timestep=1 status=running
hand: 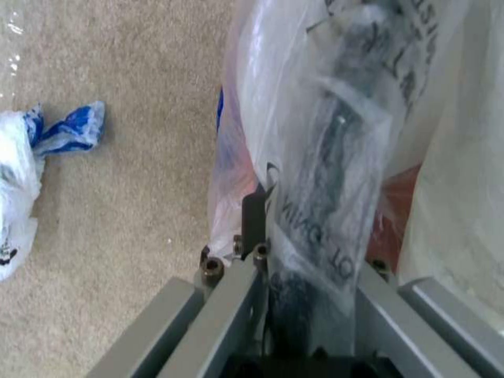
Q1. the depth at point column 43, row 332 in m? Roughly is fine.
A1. 0.34 m

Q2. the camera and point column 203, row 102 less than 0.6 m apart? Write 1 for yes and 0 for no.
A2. 1

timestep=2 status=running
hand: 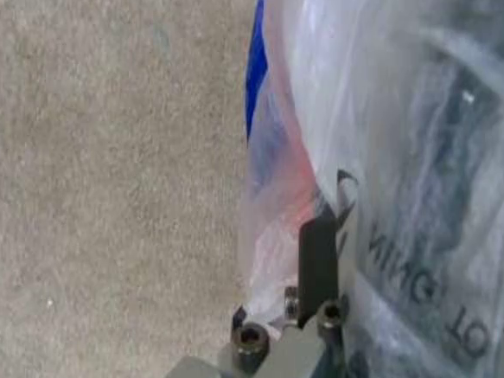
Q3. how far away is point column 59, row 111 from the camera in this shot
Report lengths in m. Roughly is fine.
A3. 0.39 m

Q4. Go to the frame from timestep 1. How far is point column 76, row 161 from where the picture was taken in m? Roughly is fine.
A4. 0.31 m

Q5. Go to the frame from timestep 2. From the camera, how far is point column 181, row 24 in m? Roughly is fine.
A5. 0.39 m

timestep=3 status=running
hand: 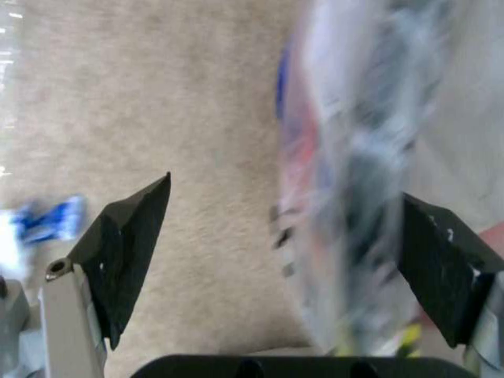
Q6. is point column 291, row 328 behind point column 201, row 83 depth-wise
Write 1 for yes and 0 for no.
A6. 1

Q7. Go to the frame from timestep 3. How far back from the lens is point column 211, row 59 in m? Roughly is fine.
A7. 0.31 m

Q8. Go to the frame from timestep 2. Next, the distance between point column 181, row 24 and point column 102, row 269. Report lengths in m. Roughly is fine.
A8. 0.18 m

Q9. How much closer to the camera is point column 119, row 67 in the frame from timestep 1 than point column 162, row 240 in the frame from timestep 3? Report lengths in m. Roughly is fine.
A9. 0.05 m

